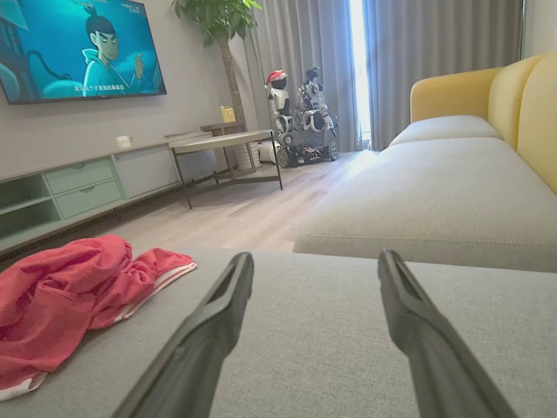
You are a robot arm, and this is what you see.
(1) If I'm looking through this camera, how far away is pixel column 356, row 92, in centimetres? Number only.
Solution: 365.1
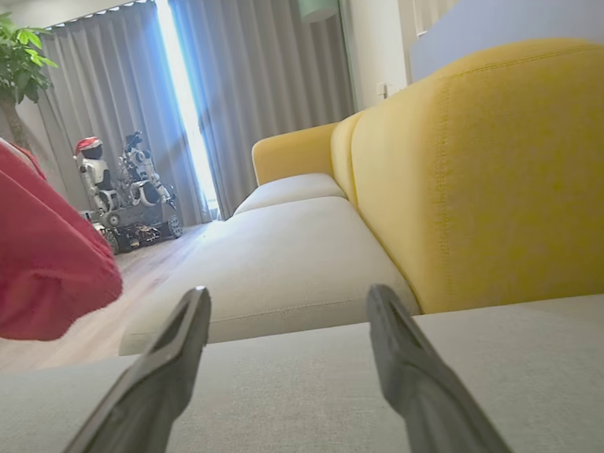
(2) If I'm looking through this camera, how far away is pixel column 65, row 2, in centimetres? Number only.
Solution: 361.0
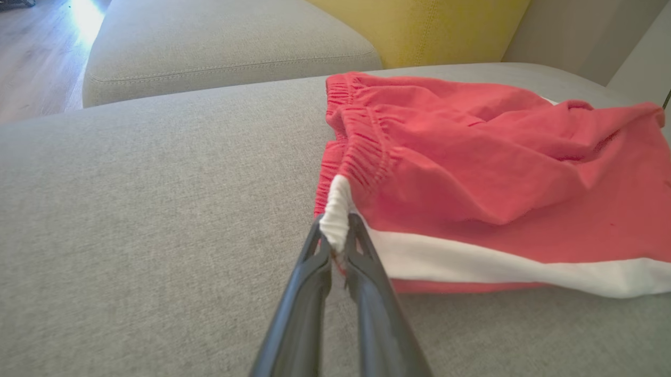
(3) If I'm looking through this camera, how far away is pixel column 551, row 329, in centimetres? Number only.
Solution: 12.4
